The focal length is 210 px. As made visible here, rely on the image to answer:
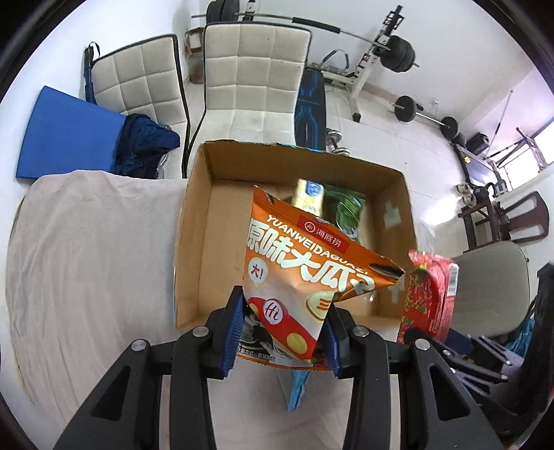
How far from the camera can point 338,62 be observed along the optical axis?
4.347 feet

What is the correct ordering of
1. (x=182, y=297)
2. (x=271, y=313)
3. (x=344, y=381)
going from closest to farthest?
(x=271, y=313) → (x=182, y=297) → (x=344, y=381)

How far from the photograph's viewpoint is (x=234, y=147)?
27.4cm

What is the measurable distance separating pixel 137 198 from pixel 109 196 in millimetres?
72

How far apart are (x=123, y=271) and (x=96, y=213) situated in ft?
0.460

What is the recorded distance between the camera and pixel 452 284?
0.128 meters

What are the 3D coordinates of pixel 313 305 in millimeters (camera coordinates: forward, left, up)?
(80, -14, -28)

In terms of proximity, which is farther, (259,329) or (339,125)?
(339,125)

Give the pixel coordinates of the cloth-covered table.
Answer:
(87, 249)

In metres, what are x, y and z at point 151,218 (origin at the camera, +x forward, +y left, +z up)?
(0.325, 0.222, 0.029)

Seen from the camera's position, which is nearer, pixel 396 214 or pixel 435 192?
pixel 396 214

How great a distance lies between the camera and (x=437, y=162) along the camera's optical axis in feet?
5.065

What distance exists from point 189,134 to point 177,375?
918 millimetres

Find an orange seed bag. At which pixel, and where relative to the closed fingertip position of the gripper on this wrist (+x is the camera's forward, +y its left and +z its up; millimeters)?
[305, 263], offset (-42, -12, 23)

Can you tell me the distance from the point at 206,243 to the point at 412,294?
291 mm

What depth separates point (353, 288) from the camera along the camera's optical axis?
3.22 inches

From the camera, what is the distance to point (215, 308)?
30.3cm

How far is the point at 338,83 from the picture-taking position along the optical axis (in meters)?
1.562

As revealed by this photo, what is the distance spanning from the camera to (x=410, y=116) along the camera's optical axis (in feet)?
4.750
